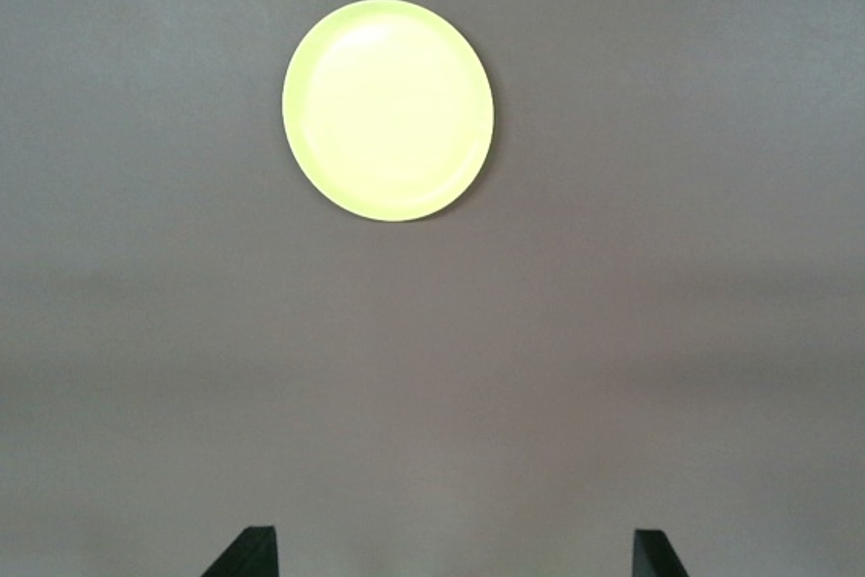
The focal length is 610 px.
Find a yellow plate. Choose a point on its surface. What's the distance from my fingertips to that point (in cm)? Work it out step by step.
Where the fingertips would meet: at (462, 545), depth ≈ 16.4 cm
Yellow plate: at (390, 116), depth ≈ 54.2 cm
Ahead = object depth − fingertip depth = 54.2 − 16.4 = 37.8 cm
Right of the fingertips ≈ -9.0 cm
Down from the fingertips ≈ -24.8 cm
Straight-line distance = √(ahead² + right² + down²) = √(37.8² + (-9.0)² + (-24.8)²) = 46.1 cm
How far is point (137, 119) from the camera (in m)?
0.547
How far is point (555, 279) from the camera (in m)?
0.593
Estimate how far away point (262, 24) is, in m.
0.522
